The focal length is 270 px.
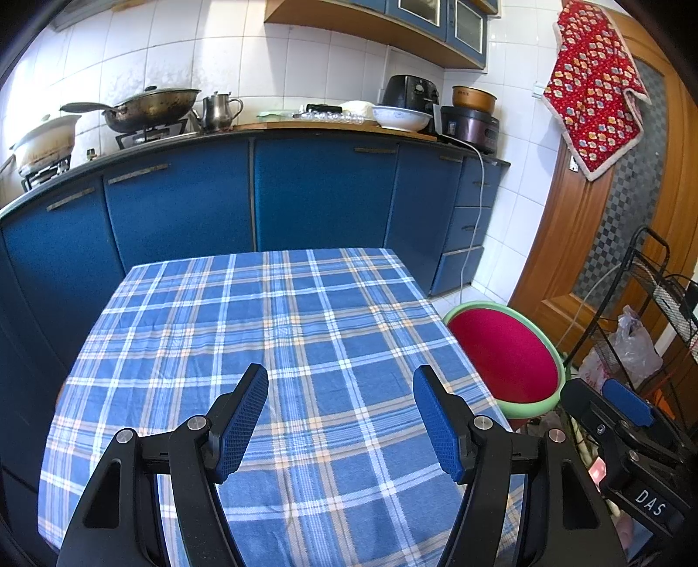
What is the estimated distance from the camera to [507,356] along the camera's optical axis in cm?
47.6

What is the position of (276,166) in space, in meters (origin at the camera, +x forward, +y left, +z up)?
(0.615, 0.167, 0.333)

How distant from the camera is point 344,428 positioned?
241 mm

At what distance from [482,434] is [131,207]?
717 millimetres

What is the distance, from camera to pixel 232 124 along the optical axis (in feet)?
2.860

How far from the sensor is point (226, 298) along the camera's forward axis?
396 mm

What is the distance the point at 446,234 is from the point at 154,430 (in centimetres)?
123.8

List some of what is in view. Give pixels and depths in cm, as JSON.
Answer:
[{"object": "blue plaid tablecloth", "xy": [279, 332], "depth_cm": 34.4}]

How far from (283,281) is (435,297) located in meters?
1.139

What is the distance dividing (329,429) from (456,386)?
0.156m

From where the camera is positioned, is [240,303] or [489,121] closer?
[240,303]

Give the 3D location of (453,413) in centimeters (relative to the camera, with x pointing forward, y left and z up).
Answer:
(7.8, -3.7, -3.9)

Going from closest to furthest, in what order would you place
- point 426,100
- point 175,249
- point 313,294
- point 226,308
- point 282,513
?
point 282,513 → point 226,308 → point 313,294 → point 175,249 → point 426,100

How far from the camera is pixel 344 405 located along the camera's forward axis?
0.265 m

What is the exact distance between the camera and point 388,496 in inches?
7.31

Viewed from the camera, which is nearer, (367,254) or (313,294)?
(313,294)

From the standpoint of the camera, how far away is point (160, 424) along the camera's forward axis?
0.703ft

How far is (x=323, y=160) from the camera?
0.668 metres
